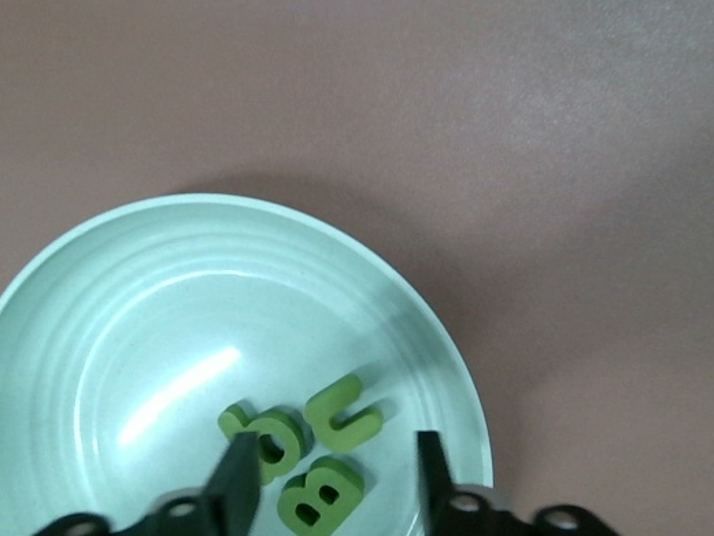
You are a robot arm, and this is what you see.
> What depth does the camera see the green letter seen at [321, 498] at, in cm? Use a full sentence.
In camera coordinates, the green letter seen at [321, 498] has a depth of 20.0 centimeters.
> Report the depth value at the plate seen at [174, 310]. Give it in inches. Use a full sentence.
From the viewpoint of this photo, the plate seen at [174, 310] is 8.2 inches away.
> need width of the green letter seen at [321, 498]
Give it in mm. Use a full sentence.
The estimated width of the green letter seen at [321, 498] is 24 millimeters.
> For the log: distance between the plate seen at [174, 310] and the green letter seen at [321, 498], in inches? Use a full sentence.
The distance from the plate seen at [174, 310] to the green letter seen at [321, 498] is 3.6 inches.
